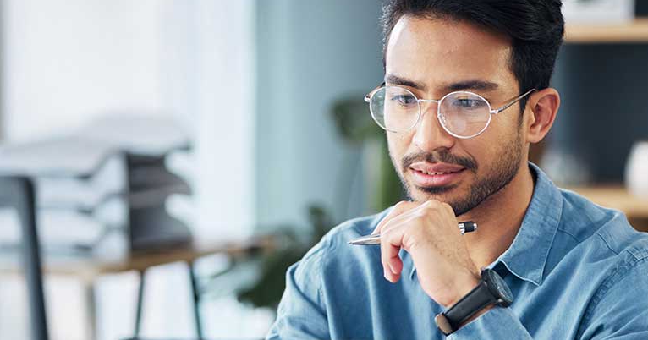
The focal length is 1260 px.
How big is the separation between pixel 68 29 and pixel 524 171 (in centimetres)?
242

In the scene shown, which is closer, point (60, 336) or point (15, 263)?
point (15, 263)

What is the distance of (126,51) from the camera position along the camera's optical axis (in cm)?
384

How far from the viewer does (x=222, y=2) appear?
3896 millimetres

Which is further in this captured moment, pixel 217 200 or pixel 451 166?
pixel 217 200

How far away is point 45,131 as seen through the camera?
3.66 meters

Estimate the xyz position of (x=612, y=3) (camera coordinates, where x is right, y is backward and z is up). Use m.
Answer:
(0.69, -2.98, 0.39)

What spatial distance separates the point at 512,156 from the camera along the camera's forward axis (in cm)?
154

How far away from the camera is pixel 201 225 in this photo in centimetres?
392

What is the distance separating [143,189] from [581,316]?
147cm

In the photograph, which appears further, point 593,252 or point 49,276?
point 49,276

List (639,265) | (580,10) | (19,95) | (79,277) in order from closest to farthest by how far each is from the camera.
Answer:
(639,265), (79,277), (580,10), (19,95)

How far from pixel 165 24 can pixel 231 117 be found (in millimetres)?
354

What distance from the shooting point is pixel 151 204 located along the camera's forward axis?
273cm

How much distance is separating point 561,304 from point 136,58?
2.59m

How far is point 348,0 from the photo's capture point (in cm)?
384

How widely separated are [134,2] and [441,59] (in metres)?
2.48

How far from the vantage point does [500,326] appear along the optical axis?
122 cm

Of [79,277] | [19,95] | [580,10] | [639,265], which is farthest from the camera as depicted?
[19,95]

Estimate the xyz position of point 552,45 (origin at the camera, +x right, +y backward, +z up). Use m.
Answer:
(0.28, -1.56, 0.15)

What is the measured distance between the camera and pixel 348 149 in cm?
387

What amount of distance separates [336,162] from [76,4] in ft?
2.99

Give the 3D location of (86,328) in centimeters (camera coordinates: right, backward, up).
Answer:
(-58, -309, -39)
